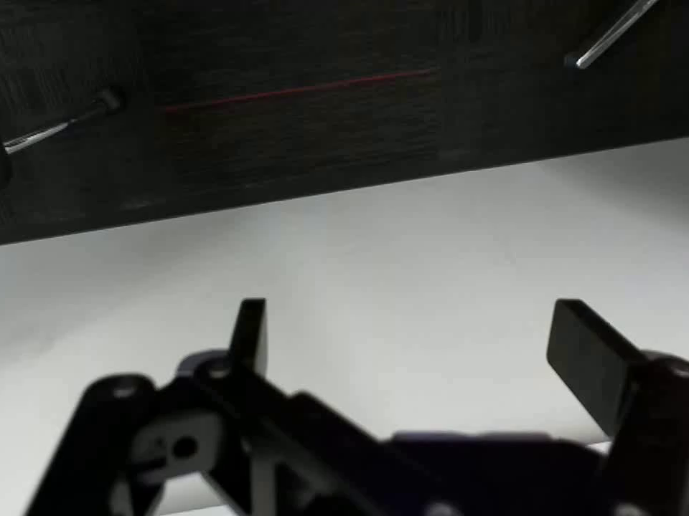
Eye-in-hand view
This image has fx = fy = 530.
Does pixel (366, 299) lie farther from the camera than pixel (27, 415)? Reply YES or NO. Answer: YES
Report the depth value at pixel (413, 115). Measure in mm. A rough figure will do. Answer: around 1192 mm
Work out whether pixel (644, 103) or pixel (25, 24) is the more distant one. Answer: pixel (644, 103)
Distance of pixel (585, 87) from the lens, in mm? A rough figure will do. Answer: around 1227 mm
How far from the camera would you say pixel (474, 174) is, in mm? A rough figure will do. Answer: around 1107 mm
Please estimate how far pixel (25, 24) lies from pixel (366, 299). Measure in mm. A rough figure will do. Answer: around 866 mm
